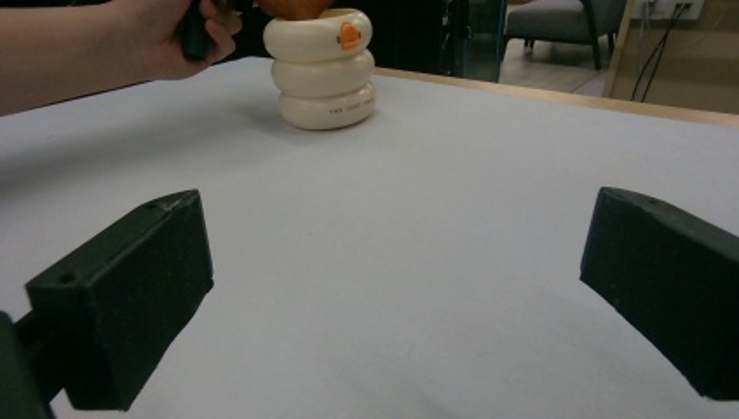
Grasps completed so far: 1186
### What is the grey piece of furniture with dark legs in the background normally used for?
Sitting on

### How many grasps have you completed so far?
1186 grasps

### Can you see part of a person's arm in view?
Yes, at the upper left.

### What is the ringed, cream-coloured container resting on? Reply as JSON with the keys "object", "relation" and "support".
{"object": "cream ringed container", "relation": "on", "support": "white tabletop"}

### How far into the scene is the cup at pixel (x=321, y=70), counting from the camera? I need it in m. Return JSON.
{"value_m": 0.35}

